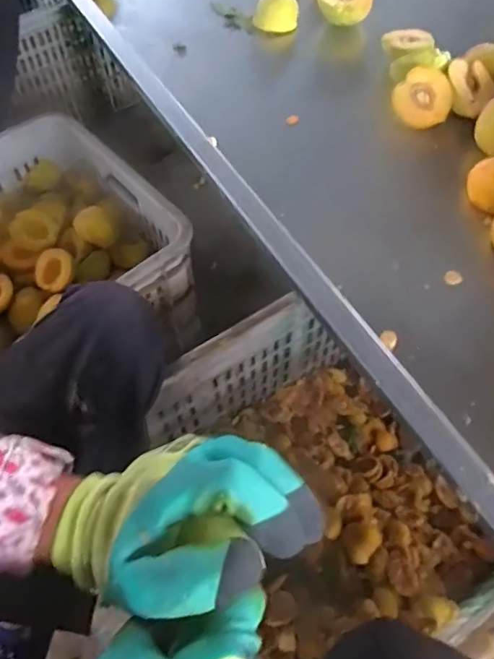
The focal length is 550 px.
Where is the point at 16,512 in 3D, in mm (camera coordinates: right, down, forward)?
(-126, 99, 304)

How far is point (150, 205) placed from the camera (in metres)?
0.730

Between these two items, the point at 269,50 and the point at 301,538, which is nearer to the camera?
the point at 301,538

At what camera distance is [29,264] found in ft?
2.469

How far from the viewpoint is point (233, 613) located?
0.275 m

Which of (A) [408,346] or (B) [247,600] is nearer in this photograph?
(B) [247,600]

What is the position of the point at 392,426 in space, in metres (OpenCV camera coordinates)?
(0.210, 0.138, 0.812)

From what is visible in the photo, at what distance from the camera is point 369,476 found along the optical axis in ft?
2.349

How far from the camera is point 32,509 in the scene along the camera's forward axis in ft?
1.002

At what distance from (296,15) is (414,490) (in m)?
0.643

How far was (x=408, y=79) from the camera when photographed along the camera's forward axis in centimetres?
56.7

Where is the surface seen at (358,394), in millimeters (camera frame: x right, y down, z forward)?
(169, 96, 844)

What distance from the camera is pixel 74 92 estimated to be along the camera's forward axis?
118.6cm

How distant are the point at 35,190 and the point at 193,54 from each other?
13.87 inches

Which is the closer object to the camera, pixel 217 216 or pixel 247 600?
pixel 247 600

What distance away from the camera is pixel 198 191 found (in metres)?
1.131

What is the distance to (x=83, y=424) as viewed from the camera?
416 mm

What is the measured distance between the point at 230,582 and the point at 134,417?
204mm

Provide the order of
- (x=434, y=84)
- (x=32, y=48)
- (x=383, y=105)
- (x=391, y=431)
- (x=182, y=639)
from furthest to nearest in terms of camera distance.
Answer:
(x=32, y=48), (x=391, y=431), (x=383, y=105), (x=434, y=84), (x=182, y=639)

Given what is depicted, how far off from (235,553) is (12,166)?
75.6 cm

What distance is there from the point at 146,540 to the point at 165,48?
61.6 cm

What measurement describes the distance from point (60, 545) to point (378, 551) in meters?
0.399

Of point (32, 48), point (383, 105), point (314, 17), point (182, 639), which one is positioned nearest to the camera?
point (182, 639)
